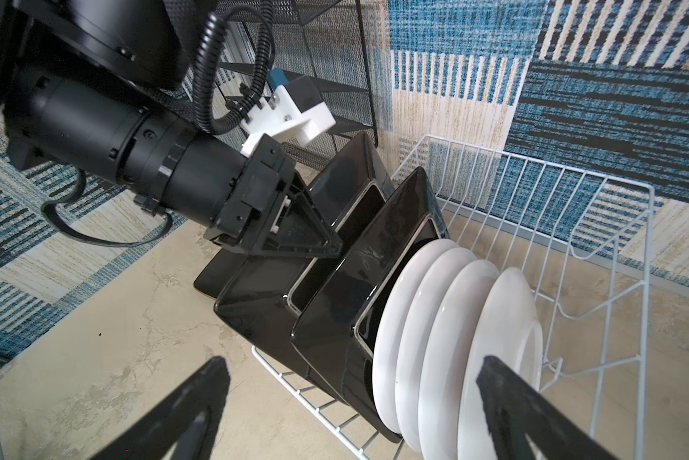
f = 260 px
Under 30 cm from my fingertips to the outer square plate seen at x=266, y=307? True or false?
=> True.
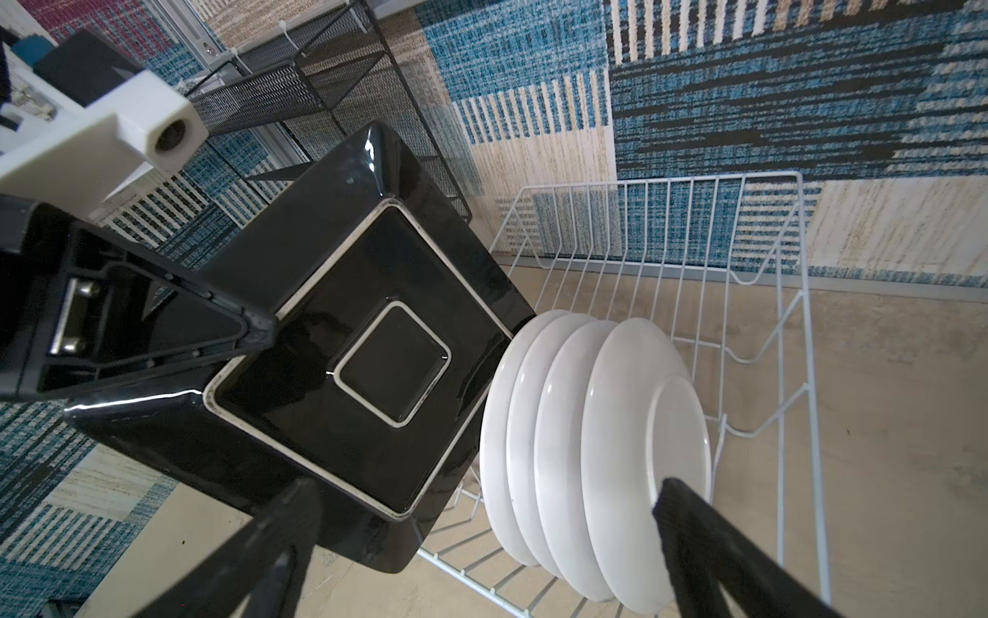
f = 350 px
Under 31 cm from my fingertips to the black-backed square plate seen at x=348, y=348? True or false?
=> True.
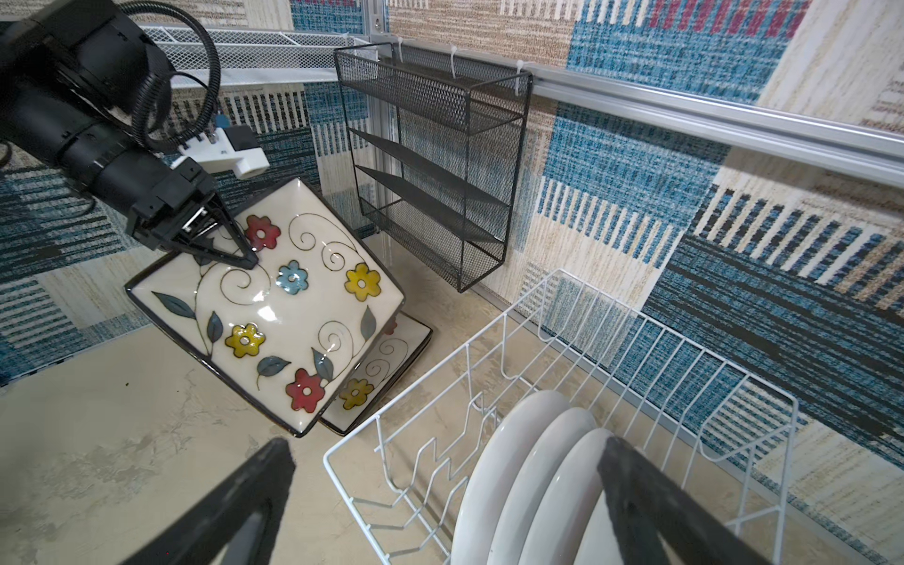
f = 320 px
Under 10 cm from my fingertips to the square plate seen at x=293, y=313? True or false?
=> False.
